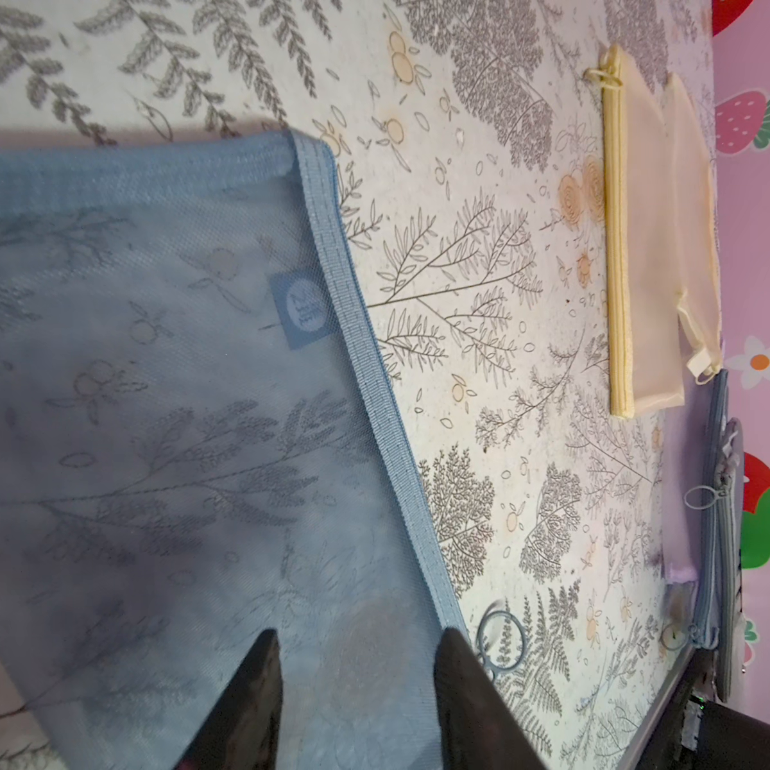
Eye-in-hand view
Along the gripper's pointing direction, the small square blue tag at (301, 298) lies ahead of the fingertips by 70mm.
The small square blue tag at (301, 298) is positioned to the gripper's left.
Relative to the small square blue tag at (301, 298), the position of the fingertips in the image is lower.
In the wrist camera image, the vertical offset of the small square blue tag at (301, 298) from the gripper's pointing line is 54mm up.
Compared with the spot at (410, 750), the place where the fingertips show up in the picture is higher.
